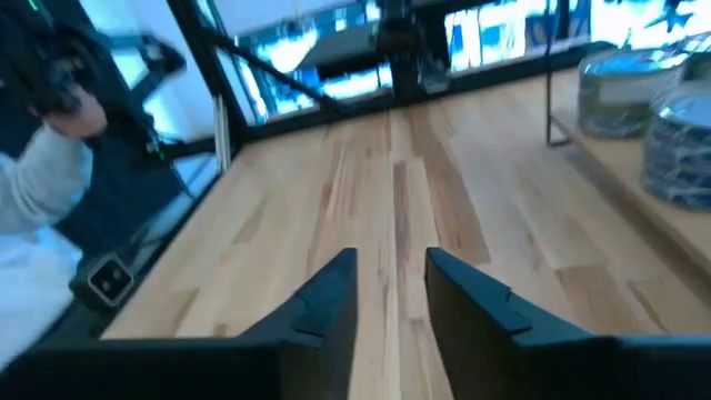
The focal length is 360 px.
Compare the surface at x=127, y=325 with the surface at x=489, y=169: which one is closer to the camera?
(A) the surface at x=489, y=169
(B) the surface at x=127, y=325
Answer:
(B)
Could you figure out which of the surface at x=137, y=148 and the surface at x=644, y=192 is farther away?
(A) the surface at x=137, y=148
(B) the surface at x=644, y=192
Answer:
(A)
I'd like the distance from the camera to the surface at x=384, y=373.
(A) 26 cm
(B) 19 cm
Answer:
(A)
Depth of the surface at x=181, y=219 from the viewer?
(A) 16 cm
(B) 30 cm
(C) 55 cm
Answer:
(C)
